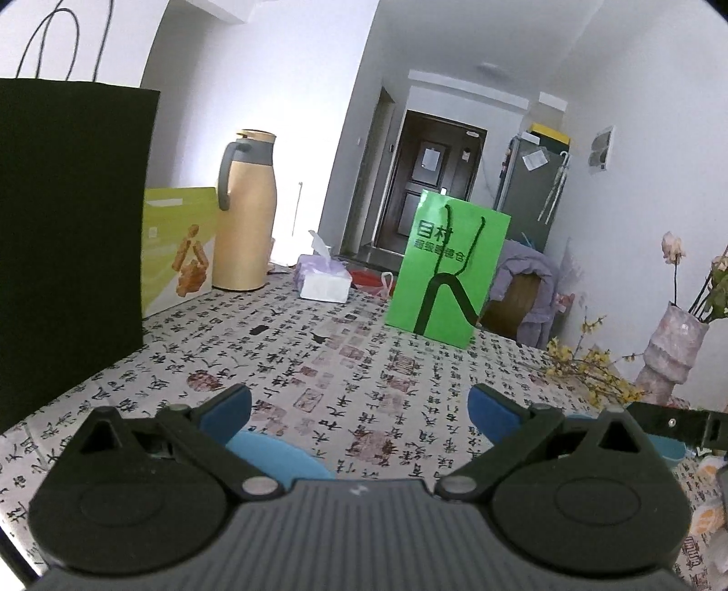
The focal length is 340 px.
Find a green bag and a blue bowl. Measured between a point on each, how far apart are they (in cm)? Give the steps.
Green bag: pixel (448, 267), depth ≈ 64.6 cm
Blue bowl: pixel (277, 457), depth ≈ 24.3 cm
Difference across the image ≈ 30.4 cm
Depth difference = 64.6 − 24.3 = 40.3 cm
Straight-line distance = √(difference across the image² + depth difference²) = √(30.4² + 40.3²) = 50.5 cm
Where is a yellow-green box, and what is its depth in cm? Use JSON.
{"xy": [178, 245], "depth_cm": 51.1}
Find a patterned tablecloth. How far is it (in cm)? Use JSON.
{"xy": [356, 354], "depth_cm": 56.2}
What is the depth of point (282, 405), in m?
0.398
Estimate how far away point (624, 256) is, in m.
1.444
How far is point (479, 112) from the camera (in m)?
4.289
